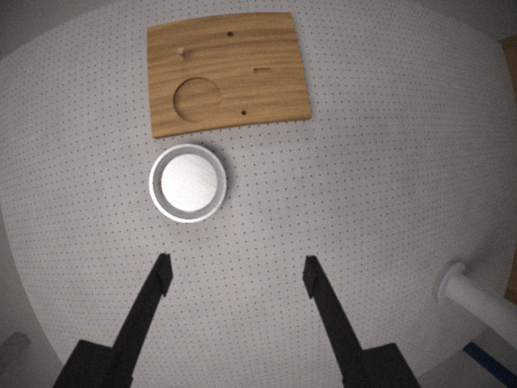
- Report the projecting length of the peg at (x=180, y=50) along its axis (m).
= 0.02
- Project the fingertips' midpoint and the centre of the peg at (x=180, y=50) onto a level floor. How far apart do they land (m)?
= 0.19
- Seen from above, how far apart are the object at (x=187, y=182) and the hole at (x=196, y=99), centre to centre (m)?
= 0.09
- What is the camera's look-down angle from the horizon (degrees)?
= 80
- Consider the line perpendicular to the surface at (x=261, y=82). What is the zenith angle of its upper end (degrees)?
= 0
